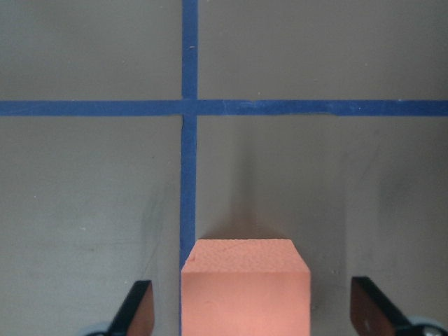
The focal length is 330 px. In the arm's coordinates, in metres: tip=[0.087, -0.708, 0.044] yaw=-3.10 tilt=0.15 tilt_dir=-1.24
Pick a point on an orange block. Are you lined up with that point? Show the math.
Orange block: pixel (246, 286)
Where the gripper would land: (249, 285)
Gap right in the picture ≈ -0.002 m
Gap up in the picture ≈ 0.003 m
Picture right, in the arm's axes = (cos(yaw), sin(yaw)) = (cos(-3.10), sin(-3.10)) = (-0.999, -0.042)
Picture up, in the arm's axes = (-sin(yaw), cos(yaw)) = (0.042, -0.999)
Move = gap right · picture right + gap up · picture up = -0.002 · (-0.999, -0.042) + 0.003 · (0.042, -0.999) = (0.002, -0.003) m
Goal = tip + move = (0.087, -0.708) + (0.002, -0.003) = (0.089, -0.711) m
Distance to move = √(0.002² + (-0.003)²) = 0.004 m
Lined up (within 0.02 m)? 0.004 < 0.02, so yes
